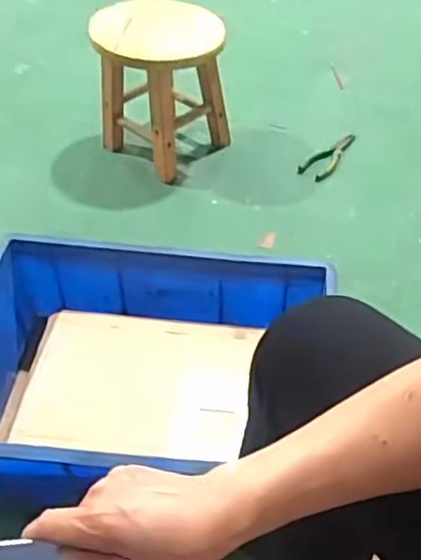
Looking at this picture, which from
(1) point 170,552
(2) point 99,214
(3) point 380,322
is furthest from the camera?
(2) point 99,214

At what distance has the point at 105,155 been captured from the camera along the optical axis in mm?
1580

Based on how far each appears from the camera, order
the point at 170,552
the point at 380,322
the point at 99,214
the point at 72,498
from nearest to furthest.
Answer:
the point at 170,552 → the point at 380,322 → the point at 72,498 → the point at 99,214

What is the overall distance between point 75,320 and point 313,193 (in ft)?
2.315

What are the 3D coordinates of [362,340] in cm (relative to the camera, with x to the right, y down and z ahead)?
(12.4, 4.9, 54.1)

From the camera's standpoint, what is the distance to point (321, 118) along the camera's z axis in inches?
68.61

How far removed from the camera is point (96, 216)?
149.2 centimetres

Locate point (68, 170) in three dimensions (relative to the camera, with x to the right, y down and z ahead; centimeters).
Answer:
(-29.3, -22.4, 150.2)

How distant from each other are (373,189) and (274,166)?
0.241 metres

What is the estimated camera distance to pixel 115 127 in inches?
63.19

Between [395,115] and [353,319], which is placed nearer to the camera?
[353,319]

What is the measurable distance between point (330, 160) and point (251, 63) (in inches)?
18.63

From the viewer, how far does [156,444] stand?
101.6 centimetres

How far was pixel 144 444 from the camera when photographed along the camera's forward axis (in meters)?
1.020

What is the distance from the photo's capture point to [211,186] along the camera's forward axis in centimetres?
152.1

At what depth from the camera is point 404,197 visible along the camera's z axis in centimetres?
149.3

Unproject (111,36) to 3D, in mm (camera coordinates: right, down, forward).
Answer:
(-194, -489, 1481)

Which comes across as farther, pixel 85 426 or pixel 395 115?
pixel 395 115

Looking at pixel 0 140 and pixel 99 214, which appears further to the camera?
pixel 0 140

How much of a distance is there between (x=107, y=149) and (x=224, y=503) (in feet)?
4.285

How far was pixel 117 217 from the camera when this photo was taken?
4.917 feet

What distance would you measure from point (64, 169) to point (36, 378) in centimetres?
59.7

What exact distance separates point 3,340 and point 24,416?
4.74 inches
